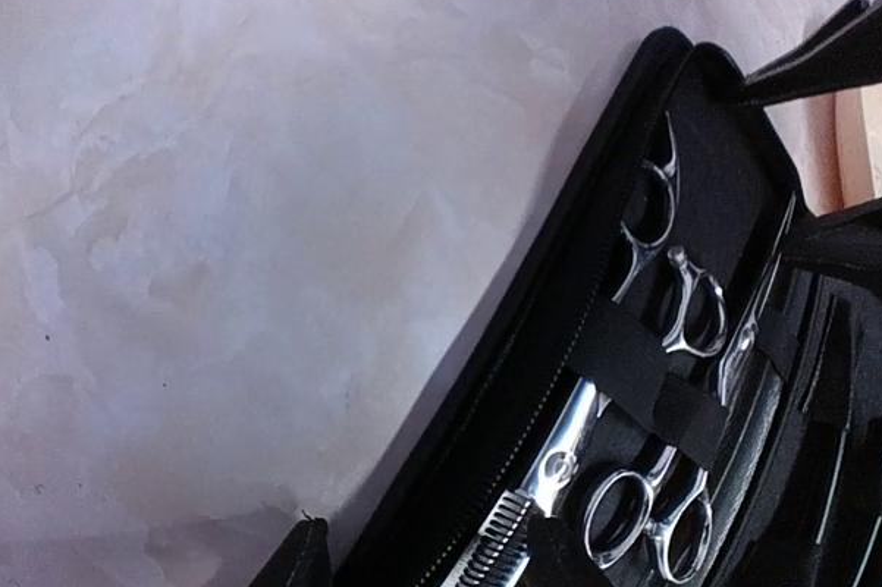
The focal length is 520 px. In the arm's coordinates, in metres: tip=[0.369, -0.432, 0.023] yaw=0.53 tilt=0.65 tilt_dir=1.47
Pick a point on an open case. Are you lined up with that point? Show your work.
Open case: pixel (722, 153)
Spot straight below the gripper: (412, 527)
Error right in the image ~ 0.118 m
Error up in the image ~ 0.098 m
Image right, in the arm's axes = (cos(yaw), sin(yaw)) = (cos(0.53), sin(0.53)) = (0.863, 0.506)
Image up, in the arm's axes = (-sin(yaw), cos(yaw)) = (-0.506, 0.863)
Move = error right * image right + error up * image up = 0.118 * (0.863, 0.506) + 0.098 * (-0.506, 0.863) = (0.052, 0.144) m
Target = tip + move = (0.369, -0.432) + (0.052, 0.144) = (0.421, -0.288) m
Length of the move = sqrt(0.052**2 + 0.144**2) = 0.153 m
Lined up (within 0.02 m)? 0.153 >= 0.02, so no
